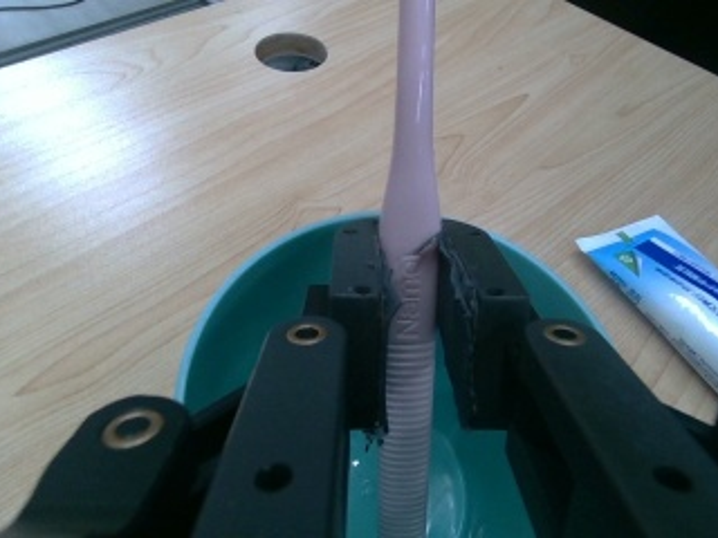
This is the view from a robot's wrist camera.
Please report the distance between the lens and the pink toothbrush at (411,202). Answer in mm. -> 99 mm
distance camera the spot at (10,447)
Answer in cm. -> 17.3 cm
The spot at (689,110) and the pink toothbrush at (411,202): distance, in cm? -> 34.0 cm
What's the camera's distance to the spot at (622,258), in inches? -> 9.1 in
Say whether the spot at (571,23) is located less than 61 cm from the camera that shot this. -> yes
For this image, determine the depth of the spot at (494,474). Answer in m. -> 0.154 m
